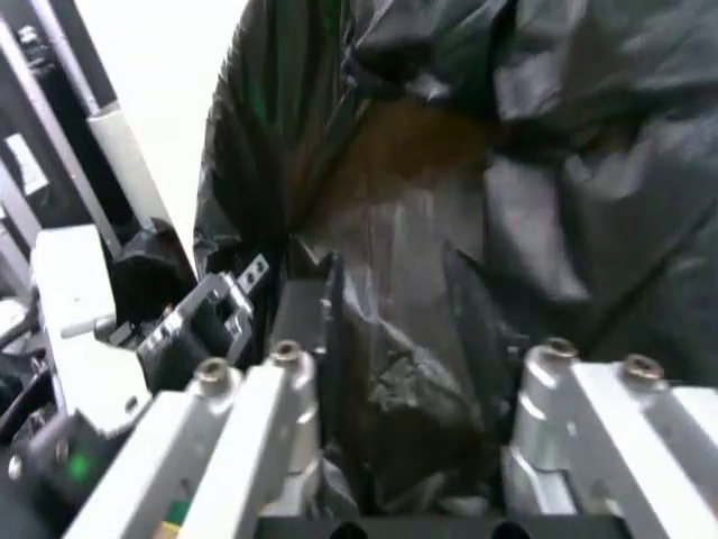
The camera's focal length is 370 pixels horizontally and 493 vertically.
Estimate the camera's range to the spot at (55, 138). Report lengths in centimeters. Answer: Approximately 98.2 cm
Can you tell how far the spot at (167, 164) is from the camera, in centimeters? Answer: Approximately 71.9 cm
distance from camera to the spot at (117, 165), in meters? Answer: Approximately 1.031 m
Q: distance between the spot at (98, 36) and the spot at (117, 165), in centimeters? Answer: Approximately 45.6 cm
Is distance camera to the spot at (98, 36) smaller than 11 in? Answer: No
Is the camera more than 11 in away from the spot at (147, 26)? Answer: Yes
